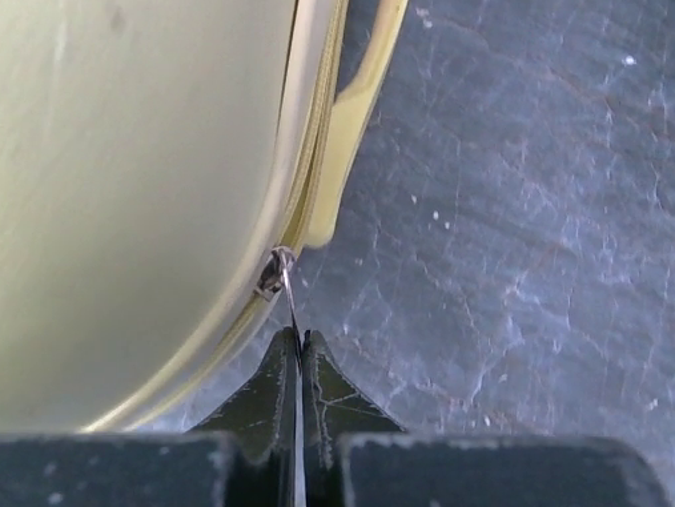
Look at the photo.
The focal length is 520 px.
Input: How far is the point at x=673, y=446 from the point at x=462, y=73 in cm? Answer in JSON.
Output: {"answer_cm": 20.9}
Input: Pick the farther one: the point at x=571, y=25 or the point at x=673, y=446. Answer in JSON.
Output: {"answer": "point at x=571, y=25"}
Input: Between the point at x=378, y=363 and the point at x=314, y=378, which is further from where the shot was taken? Answer in JSON.
Output: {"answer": "point at x=378, y=363"}
Input: Camera distance of the point at x=441, y=272 in cm? Answer in JSON.
Output: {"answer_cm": 25.9}
